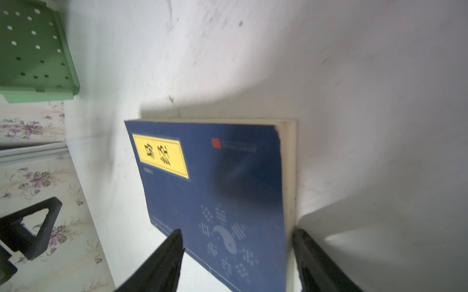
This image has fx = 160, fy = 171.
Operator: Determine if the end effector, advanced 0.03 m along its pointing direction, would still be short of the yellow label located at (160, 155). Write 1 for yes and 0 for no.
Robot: 1
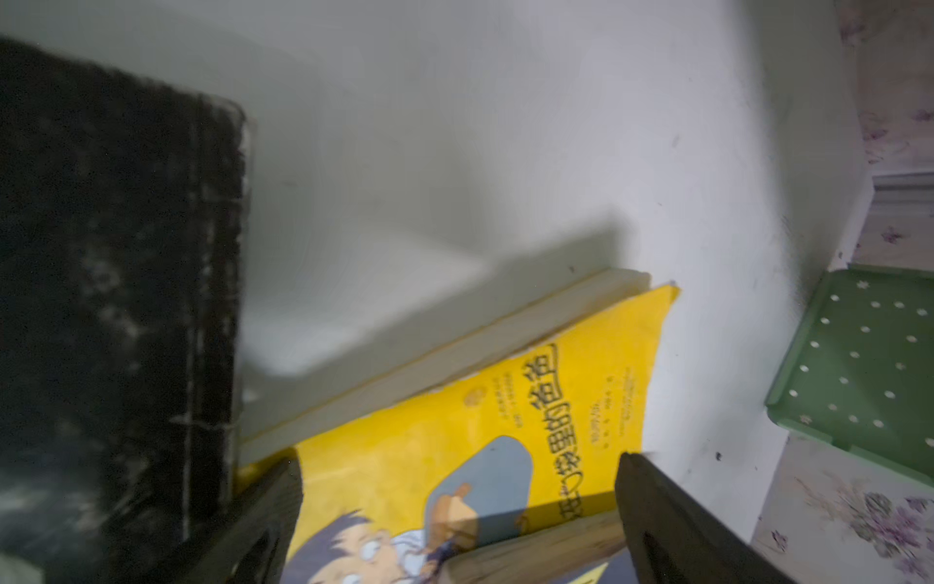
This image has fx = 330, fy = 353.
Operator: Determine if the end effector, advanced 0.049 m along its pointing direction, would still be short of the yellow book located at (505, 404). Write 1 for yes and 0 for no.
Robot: 0
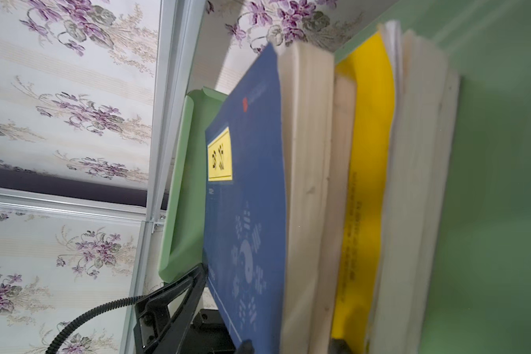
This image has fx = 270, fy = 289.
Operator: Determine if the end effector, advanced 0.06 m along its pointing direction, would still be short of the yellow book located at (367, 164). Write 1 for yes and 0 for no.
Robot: 0
